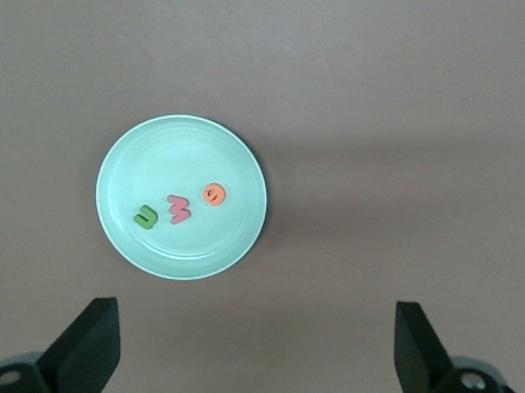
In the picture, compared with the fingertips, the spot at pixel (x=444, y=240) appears higher.
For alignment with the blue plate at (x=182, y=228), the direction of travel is left.
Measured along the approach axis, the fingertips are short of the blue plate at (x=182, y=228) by 0.40 m.
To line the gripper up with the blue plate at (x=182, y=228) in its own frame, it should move 0.12 m to the left and 0.10 m down.
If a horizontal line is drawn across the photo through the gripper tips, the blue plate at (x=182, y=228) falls above it.
